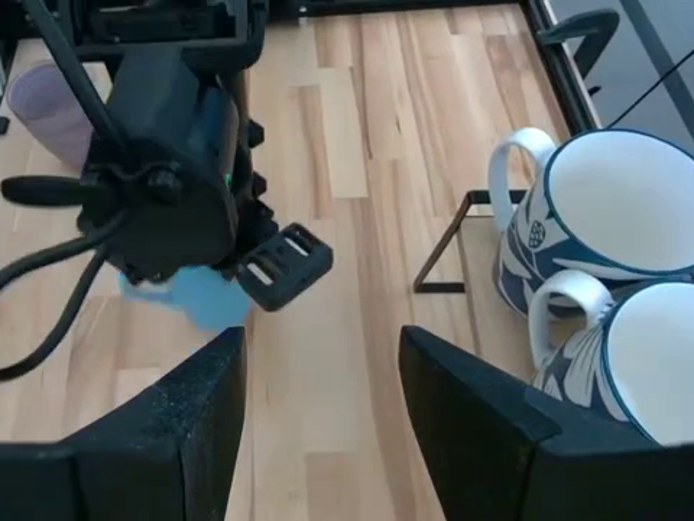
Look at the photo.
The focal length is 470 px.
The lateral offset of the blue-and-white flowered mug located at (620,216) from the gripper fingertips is 15.7 centimetres right.
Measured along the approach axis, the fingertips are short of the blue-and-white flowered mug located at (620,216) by 12.8 centimetres.
